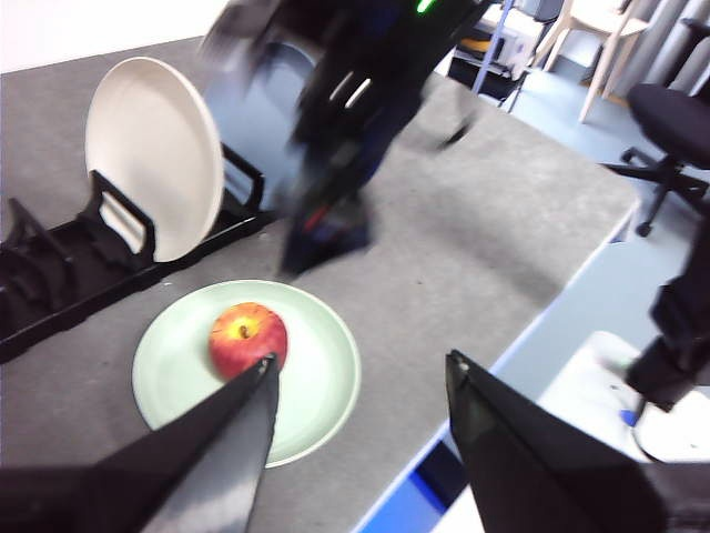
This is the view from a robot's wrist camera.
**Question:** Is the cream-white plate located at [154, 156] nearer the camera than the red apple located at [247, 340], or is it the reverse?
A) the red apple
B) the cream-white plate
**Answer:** A) the red apple

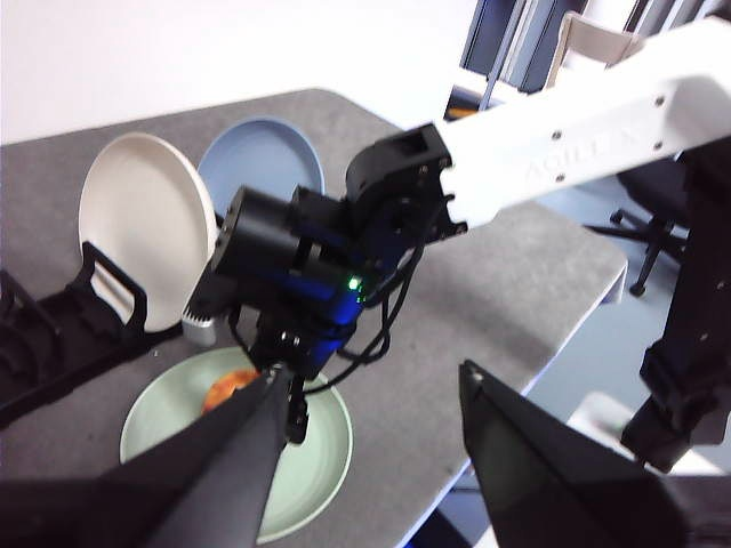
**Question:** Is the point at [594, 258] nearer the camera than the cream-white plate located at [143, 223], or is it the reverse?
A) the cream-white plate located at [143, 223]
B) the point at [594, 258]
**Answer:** A) the cream-white plate located at [143, 223]

